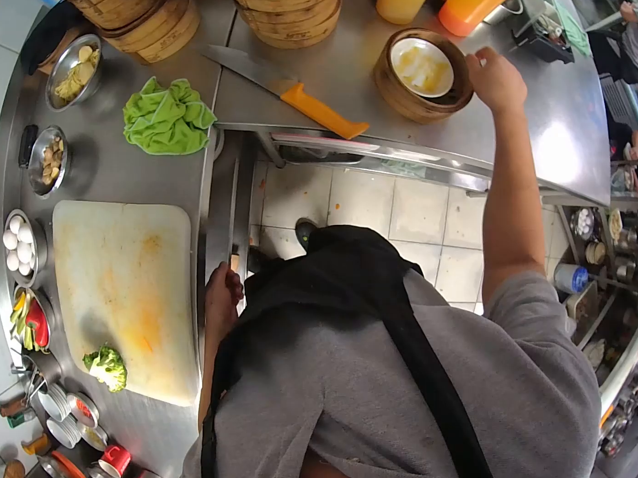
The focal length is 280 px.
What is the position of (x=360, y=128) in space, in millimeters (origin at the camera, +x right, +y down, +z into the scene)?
(66, -173, 415)

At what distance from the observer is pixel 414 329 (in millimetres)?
218

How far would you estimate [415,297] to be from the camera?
0.349m

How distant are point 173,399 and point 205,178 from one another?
441 millimetres

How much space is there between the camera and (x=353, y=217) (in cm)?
132.3

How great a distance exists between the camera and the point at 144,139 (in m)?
0.401

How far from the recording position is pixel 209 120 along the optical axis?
0.409 m

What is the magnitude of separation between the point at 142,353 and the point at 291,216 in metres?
0.948

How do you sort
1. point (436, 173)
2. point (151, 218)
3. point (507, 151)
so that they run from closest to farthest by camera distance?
point (507, 151), point (151, 218), point (436, 173)

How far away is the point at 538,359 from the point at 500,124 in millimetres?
302

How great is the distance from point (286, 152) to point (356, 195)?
1.405 ft

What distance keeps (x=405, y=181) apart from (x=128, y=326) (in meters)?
1.256

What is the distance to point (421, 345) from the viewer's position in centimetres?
19.9

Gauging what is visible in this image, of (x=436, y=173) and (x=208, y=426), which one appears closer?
(x=208, y=426)

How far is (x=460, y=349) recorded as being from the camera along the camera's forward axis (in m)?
0.186

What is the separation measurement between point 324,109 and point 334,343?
13.42 inches

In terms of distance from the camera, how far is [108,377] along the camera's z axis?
0.387 m

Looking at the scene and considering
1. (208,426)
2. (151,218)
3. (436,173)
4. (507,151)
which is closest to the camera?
(208,426)

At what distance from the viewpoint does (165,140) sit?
15.77 inches

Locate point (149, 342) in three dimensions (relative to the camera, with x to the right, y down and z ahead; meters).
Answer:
(-0.310, 0.192, 0.426)

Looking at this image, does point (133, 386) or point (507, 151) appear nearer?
point (507, 151)

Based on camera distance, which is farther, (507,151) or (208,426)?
(507,151)

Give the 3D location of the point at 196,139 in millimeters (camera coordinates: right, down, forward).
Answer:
(-198, -162, 408)
